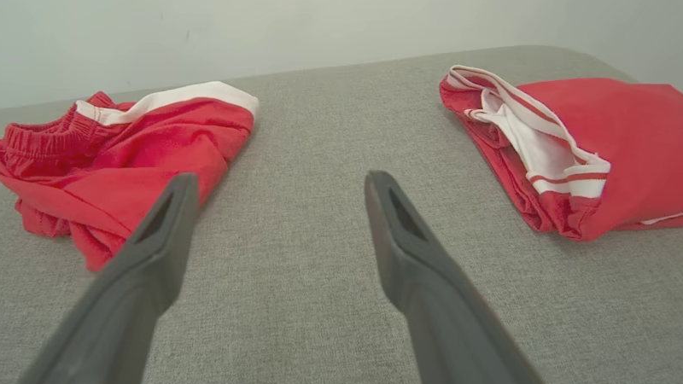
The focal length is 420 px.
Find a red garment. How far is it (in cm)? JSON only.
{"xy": [50, 155], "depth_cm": 27.9}
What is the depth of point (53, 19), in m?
0.62
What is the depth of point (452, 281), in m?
0.08
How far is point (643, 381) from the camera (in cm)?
17.9
